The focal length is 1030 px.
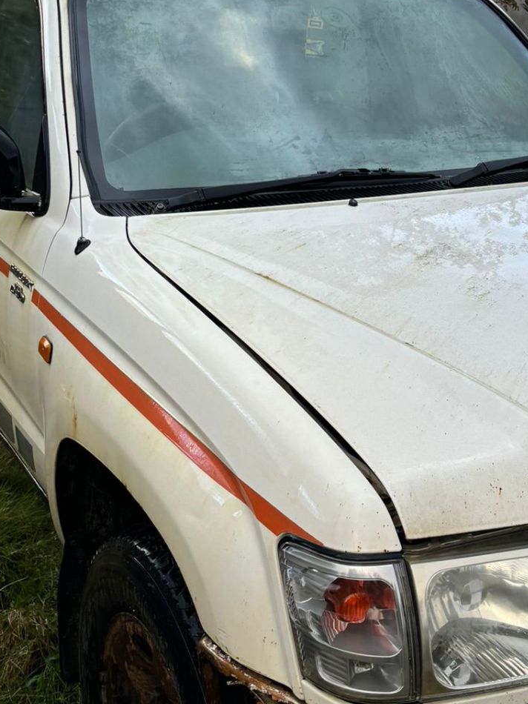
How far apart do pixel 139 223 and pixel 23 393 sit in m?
0.63

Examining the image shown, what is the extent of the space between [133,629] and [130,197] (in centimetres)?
93

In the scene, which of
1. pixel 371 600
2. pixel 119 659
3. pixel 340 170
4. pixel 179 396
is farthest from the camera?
pixel 340 170

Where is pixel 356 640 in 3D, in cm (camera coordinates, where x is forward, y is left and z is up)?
(145, -13, -40)

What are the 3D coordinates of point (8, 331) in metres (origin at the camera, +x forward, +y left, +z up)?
(2.66, 0.64, 0.05)

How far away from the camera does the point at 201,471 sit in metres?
1.67

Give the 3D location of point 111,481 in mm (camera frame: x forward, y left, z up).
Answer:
(2081, 296, -253)

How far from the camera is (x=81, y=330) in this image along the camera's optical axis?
2.15 metres

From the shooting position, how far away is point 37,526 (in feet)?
11.8

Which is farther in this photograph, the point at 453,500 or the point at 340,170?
the point at 340,170

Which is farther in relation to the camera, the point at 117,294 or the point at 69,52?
the point at 69,52

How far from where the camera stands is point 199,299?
1896 mm

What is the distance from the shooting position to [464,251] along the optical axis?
208cm

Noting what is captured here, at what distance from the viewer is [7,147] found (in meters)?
2.42

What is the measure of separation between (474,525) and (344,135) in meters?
1.36

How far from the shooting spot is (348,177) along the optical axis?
2.45 meters

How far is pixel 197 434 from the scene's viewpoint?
5.59ft

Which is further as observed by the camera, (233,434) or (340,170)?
(340,170)

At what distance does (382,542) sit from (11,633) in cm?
189

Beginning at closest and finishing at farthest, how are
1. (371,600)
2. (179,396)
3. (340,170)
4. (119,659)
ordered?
(371,600), (179,396), (119,659), (340,170)

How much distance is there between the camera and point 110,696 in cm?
217

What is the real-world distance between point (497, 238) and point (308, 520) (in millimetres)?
950

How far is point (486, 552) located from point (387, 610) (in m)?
0.17
